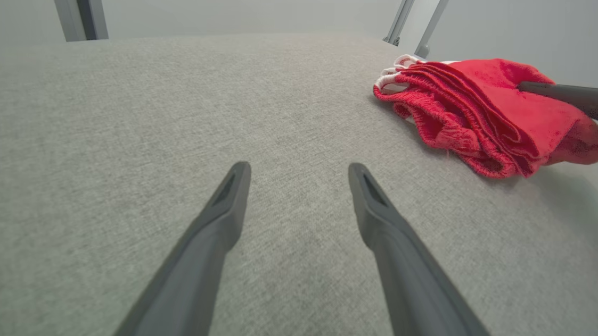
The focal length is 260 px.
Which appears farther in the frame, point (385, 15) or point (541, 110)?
point (385, 15)

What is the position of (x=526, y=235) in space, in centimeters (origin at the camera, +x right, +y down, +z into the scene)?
(15.0, 4.5, 16.5)

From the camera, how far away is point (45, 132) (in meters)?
0.14

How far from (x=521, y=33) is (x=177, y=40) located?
92.3 centimetres

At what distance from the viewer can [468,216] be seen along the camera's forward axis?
16.7cm

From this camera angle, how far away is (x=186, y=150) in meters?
0.15

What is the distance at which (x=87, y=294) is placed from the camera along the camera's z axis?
94 millimetres

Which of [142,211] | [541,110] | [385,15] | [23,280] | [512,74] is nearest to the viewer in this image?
[23,280]

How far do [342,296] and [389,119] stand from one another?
0.16 m

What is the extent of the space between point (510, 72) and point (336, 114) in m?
0.19

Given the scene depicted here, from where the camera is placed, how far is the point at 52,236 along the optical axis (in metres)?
0.10

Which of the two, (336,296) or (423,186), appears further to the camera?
(423,186)

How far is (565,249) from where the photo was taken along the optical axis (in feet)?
0.54

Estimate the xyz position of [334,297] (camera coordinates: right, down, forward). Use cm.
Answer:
(1.5, 5.5, 11.3)

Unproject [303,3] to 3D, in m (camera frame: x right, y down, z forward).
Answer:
(0.012, -0.464, 0.703)

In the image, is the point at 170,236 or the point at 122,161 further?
the point at 122,161

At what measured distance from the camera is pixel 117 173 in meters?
0.13

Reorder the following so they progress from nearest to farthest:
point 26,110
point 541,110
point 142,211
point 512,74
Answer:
point 142,211, point 26,110, point 541,110, point 512,74

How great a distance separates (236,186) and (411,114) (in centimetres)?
19.2

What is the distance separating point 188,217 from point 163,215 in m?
0.01

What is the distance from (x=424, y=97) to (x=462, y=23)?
2.769 feet

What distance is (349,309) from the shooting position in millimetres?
111

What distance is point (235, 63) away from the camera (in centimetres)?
24.5
